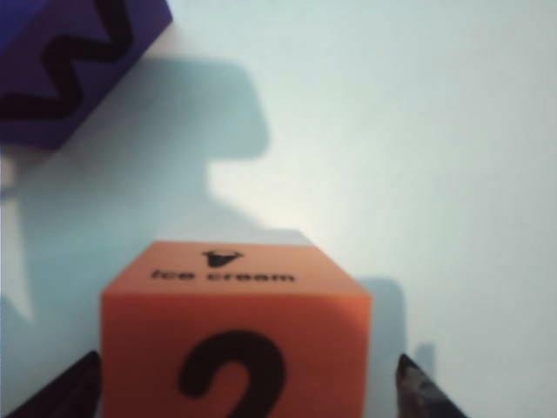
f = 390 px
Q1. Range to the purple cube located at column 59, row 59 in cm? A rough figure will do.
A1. 8 centimetres

